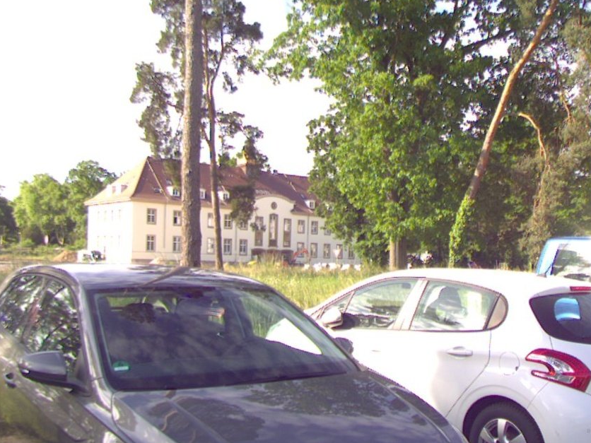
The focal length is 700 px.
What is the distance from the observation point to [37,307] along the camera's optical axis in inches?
155

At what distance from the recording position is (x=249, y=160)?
53.1 meters

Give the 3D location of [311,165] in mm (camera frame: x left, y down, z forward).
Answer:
(-1721, -5384, 71776)

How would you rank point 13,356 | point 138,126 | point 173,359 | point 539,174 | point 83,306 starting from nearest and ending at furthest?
1. point 83,306
2. point 13,356
3. point 173,359
4. point 539,174
5. point 138,126

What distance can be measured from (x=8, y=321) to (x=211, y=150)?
156ft

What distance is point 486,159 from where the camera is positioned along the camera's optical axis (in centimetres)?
3800

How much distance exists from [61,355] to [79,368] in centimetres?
84

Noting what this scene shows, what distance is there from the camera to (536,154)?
37.8 m

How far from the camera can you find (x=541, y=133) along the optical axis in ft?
121

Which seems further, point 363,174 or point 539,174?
point 363,174

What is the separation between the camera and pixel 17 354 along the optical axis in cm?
387

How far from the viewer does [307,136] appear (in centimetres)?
7256

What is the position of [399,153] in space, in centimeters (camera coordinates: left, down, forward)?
(-578, -358, 3903)

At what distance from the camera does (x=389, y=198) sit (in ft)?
138

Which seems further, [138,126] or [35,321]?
[138,126]

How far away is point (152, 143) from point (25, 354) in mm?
48379

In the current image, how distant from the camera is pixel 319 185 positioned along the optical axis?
217 feet

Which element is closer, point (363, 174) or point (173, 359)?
point (173, 359)

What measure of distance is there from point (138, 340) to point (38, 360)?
77.5 inches

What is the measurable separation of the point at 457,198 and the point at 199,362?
4311 centimetres

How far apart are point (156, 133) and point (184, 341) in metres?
48.2

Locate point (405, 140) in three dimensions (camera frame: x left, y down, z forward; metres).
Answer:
(-7.01, -4.88, 44.48)

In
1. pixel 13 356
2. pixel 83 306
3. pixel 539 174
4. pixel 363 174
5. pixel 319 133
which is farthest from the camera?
pixel 319 133
